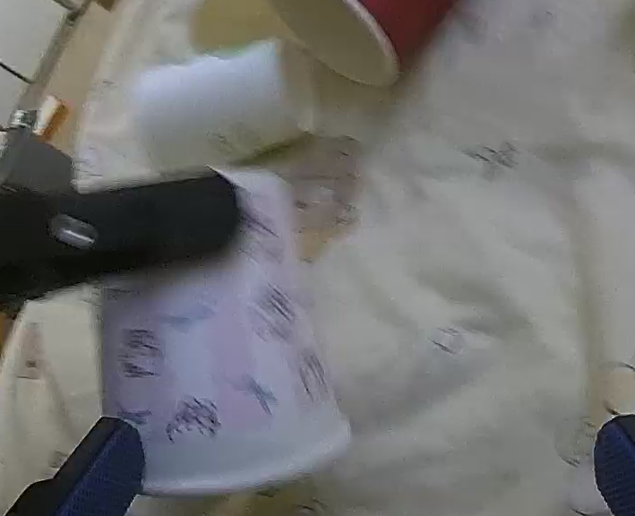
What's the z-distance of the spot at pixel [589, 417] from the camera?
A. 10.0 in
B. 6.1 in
B
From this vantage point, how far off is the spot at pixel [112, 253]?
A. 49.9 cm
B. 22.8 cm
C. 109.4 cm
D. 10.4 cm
D
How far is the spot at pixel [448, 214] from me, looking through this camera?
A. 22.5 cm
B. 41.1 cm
A
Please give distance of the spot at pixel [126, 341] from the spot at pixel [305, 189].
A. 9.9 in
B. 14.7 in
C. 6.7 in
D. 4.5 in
C
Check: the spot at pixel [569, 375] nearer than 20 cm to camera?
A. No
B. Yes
B
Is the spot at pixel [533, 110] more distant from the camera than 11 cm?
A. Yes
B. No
A
